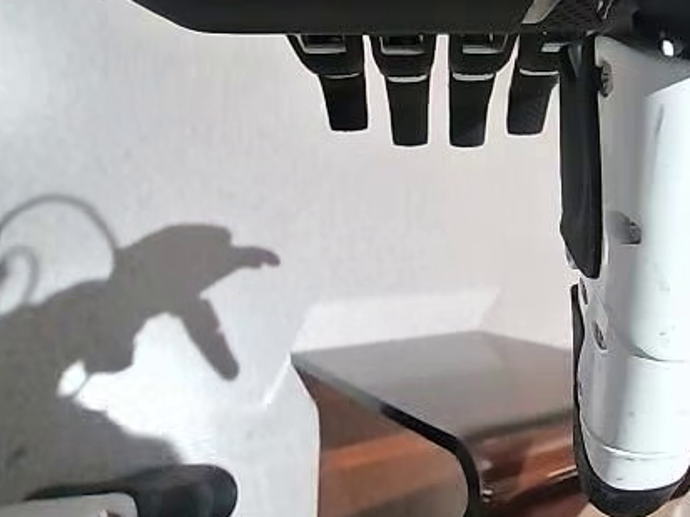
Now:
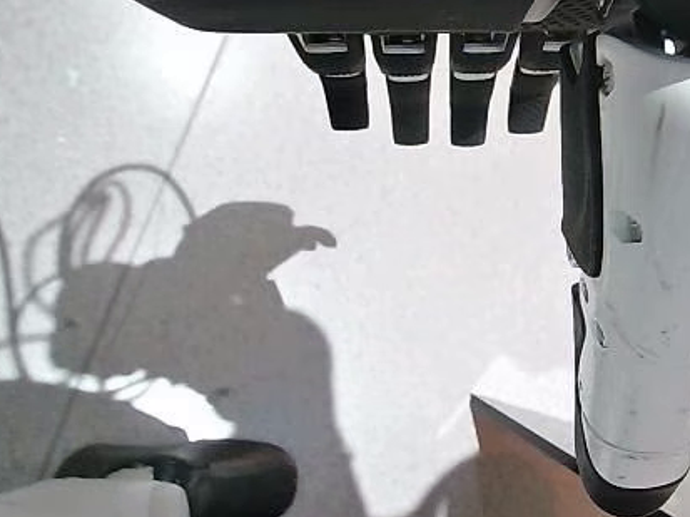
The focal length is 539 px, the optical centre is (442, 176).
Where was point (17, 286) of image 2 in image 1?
out of view
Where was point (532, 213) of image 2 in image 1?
[331, 170]
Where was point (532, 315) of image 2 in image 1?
[353, 262]
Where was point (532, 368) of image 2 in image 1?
[364, 308]
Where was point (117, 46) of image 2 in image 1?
out of view
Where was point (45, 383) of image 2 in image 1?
out of view
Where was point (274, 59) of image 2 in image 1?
out of view
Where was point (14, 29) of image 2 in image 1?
out of view
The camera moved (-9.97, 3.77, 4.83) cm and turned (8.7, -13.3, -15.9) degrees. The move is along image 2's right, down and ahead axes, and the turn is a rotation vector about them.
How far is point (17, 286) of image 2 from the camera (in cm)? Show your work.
Same point in image 1: out of view, so can't triangulate
Estimated depth ≈ 44.3 cm
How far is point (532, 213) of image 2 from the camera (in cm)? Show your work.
Same point in image 1: (331, 170)
Lens distortion: small
Corrected for the turn = (331, 170) rotated by (-8.7, 13.3, 15.9) degrees = (450, 238)
Shift in x = 450 − 532 = -82 px
Pixels from centre = 450 − 442 = 8 px
Depth = (focal length × move right − pixels from centre × move ahead) ÷ shift = (539 × (-9.97) − 8 × 4.83) ÷ (-82) = (-5373.83 − 38.64) ÷ (-82) = -5412.47 ÷ (-82) = 66.0 cm
